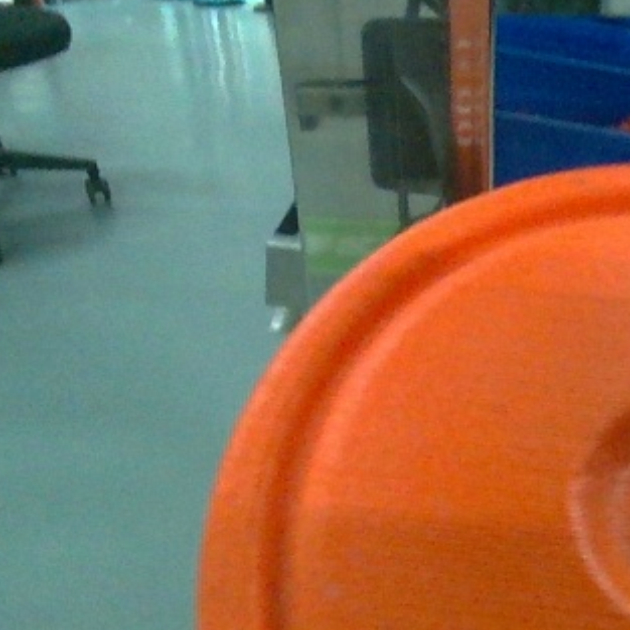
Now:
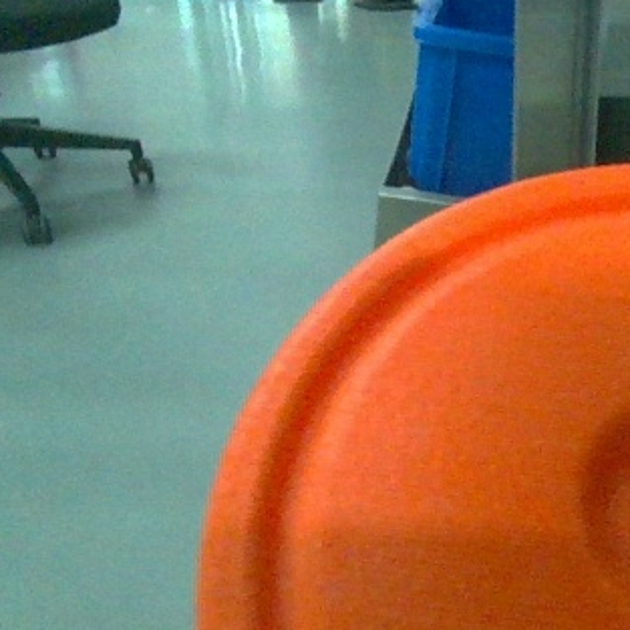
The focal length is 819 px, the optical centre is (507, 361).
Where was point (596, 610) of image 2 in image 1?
moved
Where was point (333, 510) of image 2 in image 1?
moved
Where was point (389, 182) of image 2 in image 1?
[282, 229]
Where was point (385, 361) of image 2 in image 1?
moved
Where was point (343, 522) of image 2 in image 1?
moved
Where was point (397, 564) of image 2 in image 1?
moved
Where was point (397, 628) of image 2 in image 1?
moved
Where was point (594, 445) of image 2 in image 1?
moved
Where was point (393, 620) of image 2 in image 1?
moved
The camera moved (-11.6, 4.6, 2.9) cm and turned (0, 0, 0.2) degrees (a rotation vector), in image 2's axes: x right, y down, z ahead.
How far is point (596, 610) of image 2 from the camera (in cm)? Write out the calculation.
In image 1: it moved, so can't triangulate
Depth ≈ 7.0 cm
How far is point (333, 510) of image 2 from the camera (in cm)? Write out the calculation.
In image 1: it moved, so can't triangulate
Depth ≈ 7.5 cm
